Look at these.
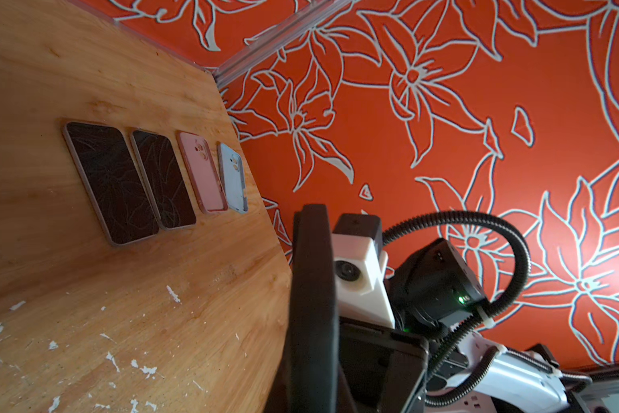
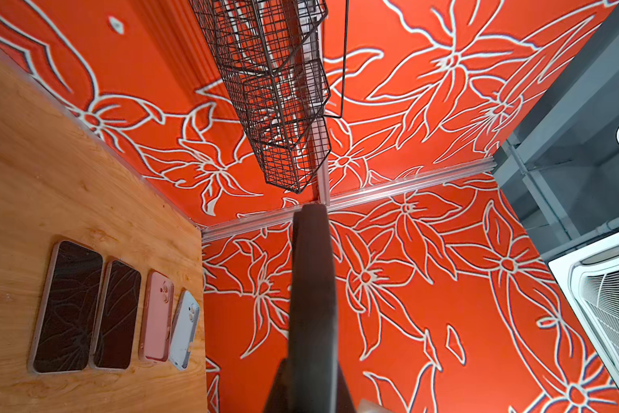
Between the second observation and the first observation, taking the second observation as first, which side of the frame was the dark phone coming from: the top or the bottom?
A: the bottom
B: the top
A
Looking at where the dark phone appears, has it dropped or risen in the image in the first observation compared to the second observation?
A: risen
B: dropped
A
